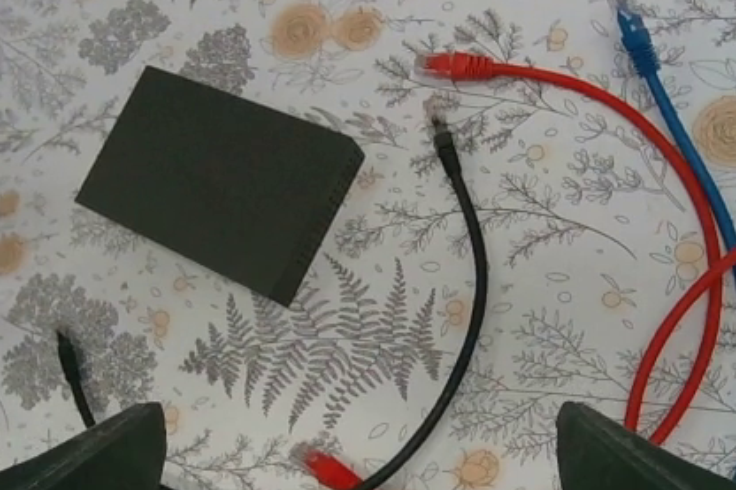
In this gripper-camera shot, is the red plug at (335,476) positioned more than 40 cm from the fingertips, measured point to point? No.
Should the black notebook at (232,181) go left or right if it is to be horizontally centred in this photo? Right.
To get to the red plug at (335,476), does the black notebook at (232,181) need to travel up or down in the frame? Down.
